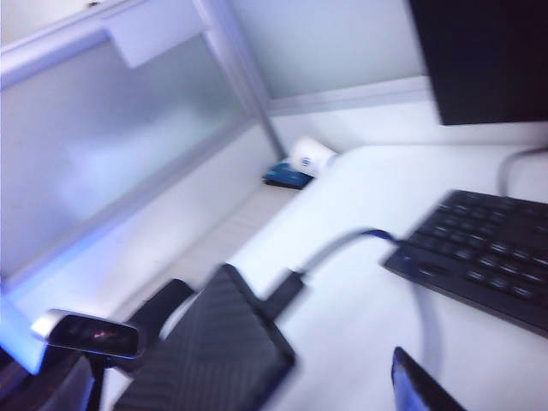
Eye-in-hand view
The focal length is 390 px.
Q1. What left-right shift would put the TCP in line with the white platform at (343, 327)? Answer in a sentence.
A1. Taken left-right from the claw, the white platform at (343, 327) is located 6.9 centimeters to the right.

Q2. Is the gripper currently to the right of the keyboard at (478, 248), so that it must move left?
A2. no

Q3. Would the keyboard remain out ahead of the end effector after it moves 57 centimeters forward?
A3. no

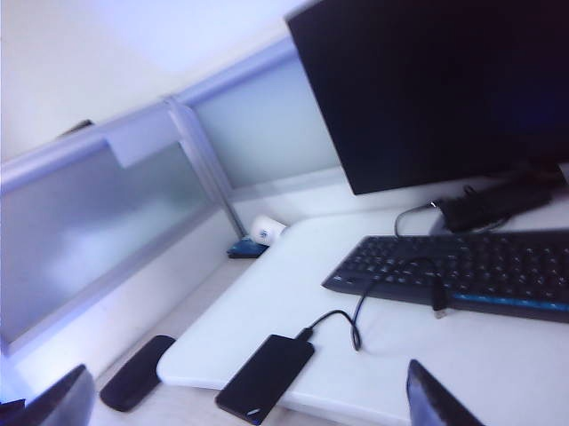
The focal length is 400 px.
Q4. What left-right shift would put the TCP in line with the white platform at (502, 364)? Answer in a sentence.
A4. Taken left-right from the claw, the white platform at (502, 364) is located 20.9 centimeters to the right.

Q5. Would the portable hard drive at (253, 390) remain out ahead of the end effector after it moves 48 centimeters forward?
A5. no

